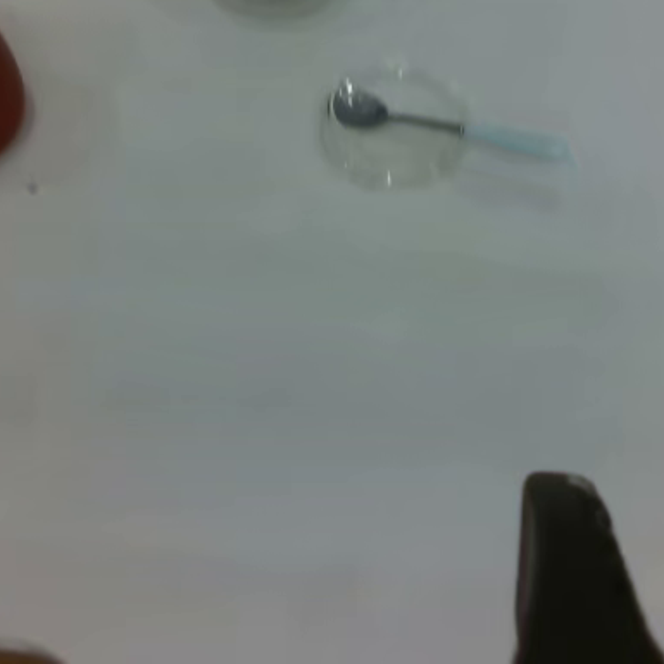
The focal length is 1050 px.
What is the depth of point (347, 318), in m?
0.54
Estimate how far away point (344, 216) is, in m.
0.57
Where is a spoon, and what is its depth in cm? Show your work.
Position in the image: (359, 111)
Edges: (330, 99), (569, 162)
Size in pixels = sqrt((569 - 330)**2 + (162 - 99)**2) = 247 px
Real size ~ 14.1 cm
Depth = focal length * real size / size in pixels = 1050 * 14.1 / 247 = 59.9 cm
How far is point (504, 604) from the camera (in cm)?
46.1
